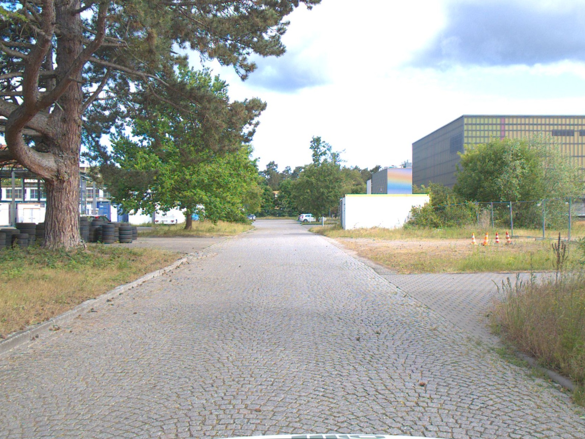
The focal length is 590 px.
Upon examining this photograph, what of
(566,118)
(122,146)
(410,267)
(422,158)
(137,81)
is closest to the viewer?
(410,267)

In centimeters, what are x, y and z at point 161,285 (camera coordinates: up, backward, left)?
(-141, -1334, 294)

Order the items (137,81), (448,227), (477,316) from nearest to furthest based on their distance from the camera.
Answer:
(477,316) → (137,81) → (448,227)

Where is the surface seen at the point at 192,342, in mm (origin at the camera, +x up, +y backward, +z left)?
(-1417, -7191, 1212)

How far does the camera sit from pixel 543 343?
661cm

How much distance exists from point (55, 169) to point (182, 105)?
19.7ft

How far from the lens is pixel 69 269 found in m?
13.4

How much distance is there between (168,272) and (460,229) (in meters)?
24.9

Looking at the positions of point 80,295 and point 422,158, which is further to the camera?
point 422,158

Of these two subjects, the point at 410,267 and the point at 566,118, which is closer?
the point at 410,267

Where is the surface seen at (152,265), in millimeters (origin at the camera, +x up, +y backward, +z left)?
(-1227, -16683, 3929)

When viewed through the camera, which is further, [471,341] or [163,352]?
[471,341]

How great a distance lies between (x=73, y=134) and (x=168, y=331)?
11.0m

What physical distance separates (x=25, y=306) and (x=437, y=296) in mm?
7116

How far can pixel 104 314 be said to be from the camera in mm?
9653

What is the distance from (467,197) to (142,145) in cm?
2565

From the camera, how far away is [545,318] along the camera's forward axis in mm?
6769

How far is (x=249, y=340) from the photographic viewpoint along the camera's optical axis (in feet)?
23.8

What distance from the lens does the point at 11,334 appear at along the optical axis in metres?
7.49

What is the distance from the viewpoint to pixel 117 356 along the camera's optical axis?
21.7 ft

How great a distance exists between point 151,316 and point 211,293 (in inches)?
99.3

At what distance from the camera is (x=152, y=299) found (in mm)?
11085

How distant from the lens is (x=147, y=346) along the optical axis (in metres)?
6.97
